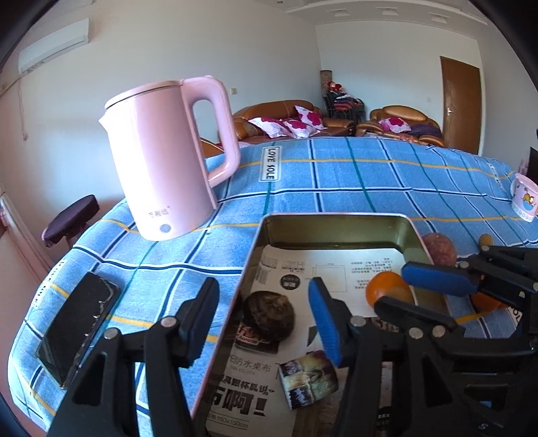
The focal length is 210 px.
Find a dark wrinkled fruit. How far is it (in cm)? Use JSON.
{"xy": [270, 314], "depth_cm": 14.0}
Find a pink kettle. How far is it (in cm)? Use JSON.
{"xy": [168, 158], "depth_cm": 23.2}
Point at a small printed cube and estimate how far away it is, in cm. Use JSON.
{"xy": [308, 378], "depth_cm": 8.9}
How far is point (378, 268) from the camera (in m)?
0.18
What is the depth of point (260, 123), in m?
2.11
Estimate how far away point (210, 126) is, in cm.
220.6
